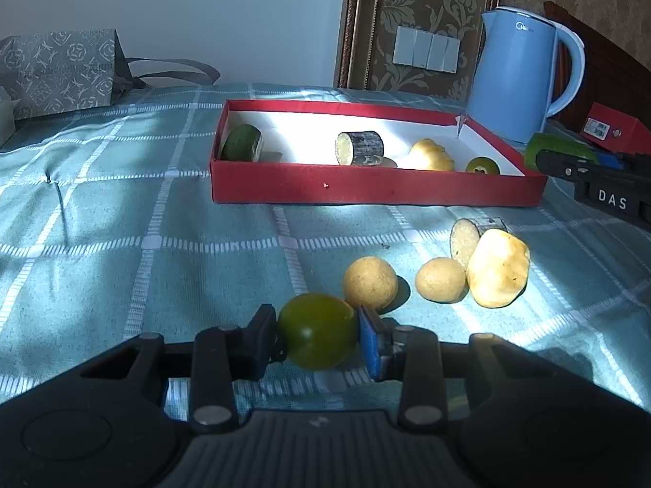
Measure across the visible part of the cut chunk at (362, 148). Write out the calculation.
Physical size ≈ 4.4 cm
Opposite edges: (335, 150), (384, 147)
Apparent size = √((384 − 335)² + (150 − 147)²) = 49 px
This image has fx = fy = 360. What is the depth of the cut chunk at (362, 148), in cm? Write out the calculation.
Distance from the camera = focal length × physical size ÷ apparent size = 360 × 4.4 ÷ 49 = 32.3 cm
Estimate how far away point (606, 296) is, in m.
0.212
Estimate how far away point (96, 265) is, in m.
0.185
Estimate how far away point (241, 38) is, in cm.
67.5
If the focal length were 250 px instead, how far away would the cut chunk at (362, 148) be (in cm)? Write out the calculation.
Distance from the camera = focal length × physical size ÷ apparent size = 250 × 4.4 ÷ 49 = 22.4 cm
